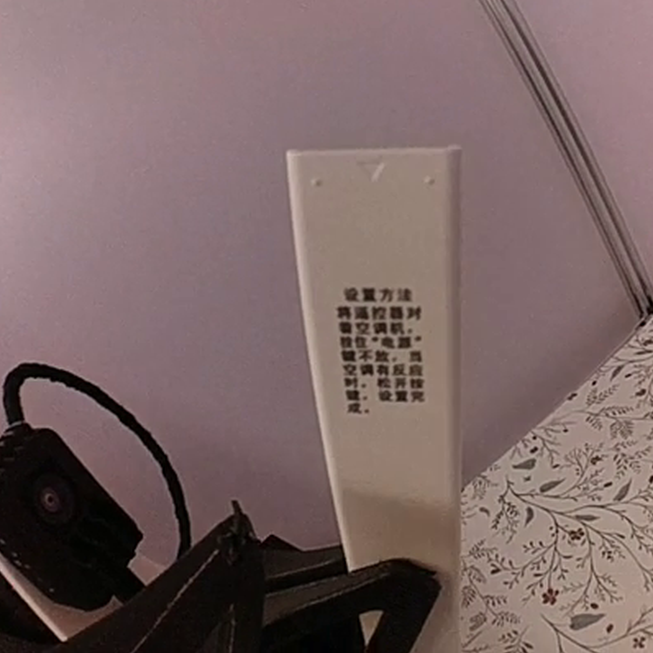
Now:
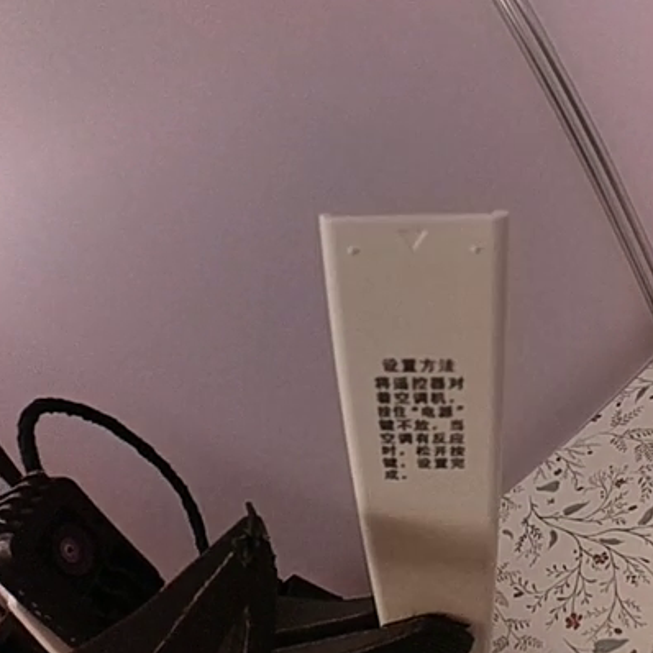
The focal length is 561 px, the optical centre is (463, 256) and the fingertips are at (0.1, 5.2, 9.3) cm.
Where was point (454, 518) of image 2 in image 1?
[415, 456]
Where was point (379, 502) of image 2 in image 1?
[343, 439]
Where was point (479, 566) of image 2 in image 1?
[444, 512]
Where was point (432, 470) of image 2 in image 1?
[393, 403]
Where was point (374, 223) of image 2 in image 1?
[337, 156]
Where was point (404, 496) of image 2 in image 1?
[367, 431]
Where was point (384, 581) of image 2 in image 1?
[352, 528]
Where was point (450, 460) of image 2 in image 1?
[410, 392]
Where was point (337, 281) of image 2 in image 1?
[301, 212]
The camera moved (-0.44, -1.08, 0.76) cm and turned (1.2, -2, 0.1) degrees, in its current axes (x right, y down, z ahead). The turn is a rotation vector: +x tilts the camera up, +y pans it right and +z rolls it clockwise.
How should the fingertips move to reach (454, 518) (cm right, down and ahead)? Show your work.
Match in image 1: (415, 456)
Lens distortion: too large to triangulate
Depth by eye ≈ 10.3 cm
Right of the camera ≈ -0.2 cm
Down from the camera ≈ 5.2 cm
Offset = (right, down, depth) − fingertips = (-0.2, 5.2, 10.3) − (0.1, 5.2, 9.3) = (-0.3, 0.0, 1.0) cm
Between the fingers? maybe
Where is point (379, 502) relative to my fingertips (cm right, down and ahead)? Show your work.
Match in image 1: (343, 439)
Lens distortion: too large to triangulate
Depth by eye ≈ 10.2 cm
Right of the camera ≈ -1.6 cm
Down from the camera ≈ 4.8 cm
Offset = (right, down, depth) − fingertips = (-1.6, 4.8, 10.2) − (0.1, 5.2, 9.3) = (-1.7, -0.4, 0.9) cm
Between the fingers? maybe
